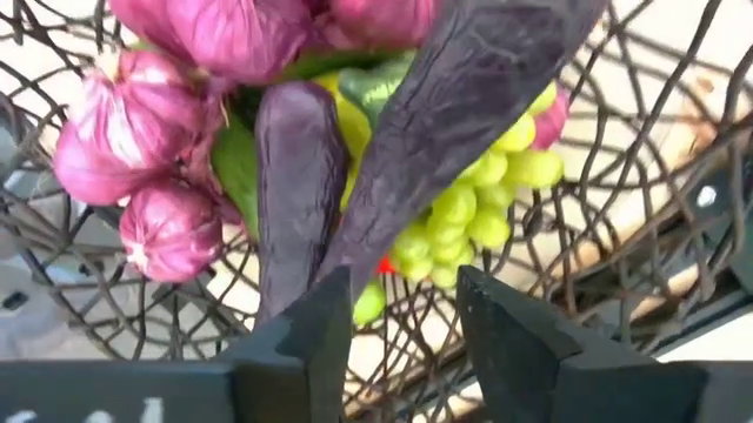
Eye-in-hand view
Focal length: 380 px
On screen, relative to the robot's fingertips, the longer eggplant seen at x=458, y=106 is higher.
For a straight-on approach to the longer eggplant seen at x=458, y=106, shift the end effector 1 cm right and 5 cm up.
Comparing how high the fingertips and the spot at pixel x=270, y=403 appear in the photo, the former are higher.
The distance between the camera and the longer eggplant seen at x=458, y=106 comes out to 10 cm.
